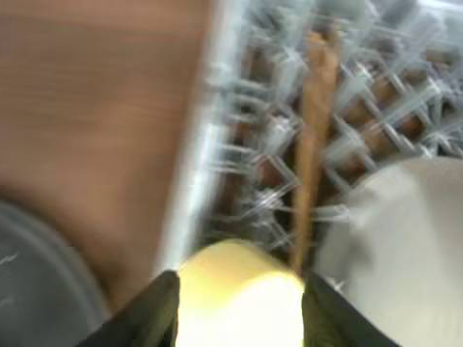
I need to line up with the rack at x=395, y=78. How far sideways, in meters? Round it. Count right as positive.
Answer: 0.16
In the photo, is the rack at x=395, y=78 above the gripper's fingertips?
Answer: yes
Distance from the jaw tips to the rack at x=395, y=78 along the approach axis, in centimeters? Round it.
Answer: 26
